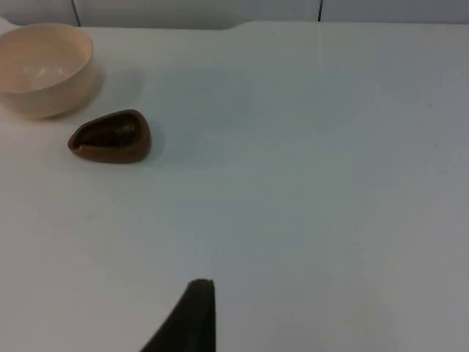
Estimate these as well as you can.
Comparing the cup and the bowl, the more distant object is the bowl.
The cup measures 6.2 cm across.
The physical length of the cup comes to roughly 9.2 cm.
